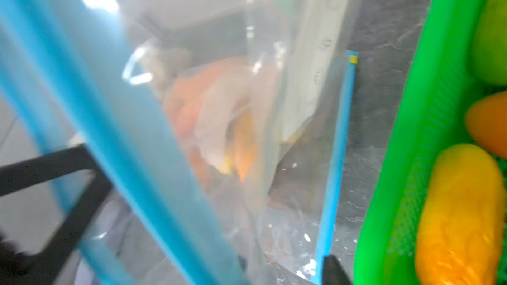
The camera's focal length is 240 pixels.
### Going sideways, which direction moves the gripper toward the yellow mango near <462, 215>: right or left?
right

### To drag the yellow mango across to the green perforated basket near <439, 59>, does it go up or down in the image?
up

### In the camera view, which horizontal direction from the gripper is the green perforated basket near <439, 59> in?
right

